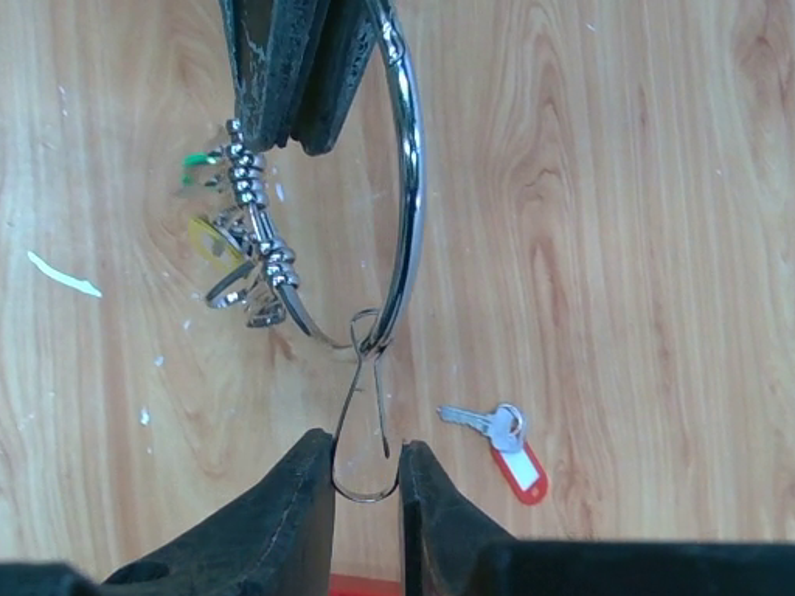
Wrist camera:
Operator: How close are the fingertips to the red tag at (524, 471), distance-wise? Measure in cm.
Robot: 24cm from the fingertips.
